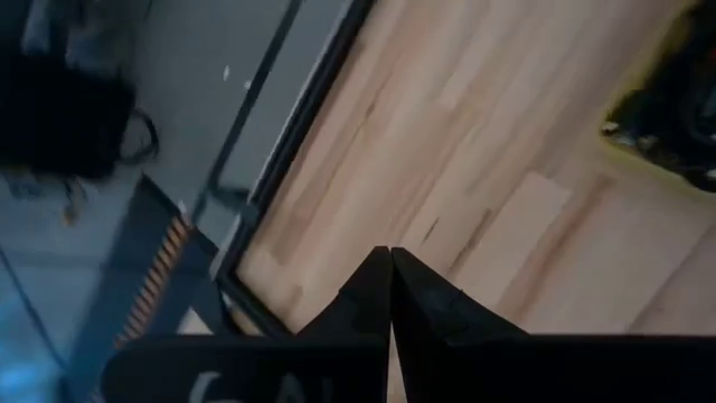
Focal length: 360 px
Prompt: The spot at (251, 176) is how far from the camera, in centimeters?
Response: Approximately 167.0cm.

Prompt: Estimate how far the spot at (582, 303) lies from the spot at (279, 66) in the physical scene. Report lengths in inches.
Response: Estimated: 62.2in.

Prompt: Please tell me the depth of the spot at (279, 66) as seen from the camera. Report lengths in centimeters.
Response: Depth: 161.4cm.

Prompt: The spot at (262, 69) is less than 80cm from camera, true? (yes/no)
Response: No.

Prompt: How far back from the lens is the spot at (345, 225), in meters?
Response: 0.432m from the camera.

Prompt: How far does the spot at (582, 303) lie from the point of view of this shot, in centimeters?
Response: Depth: 31.4cm.

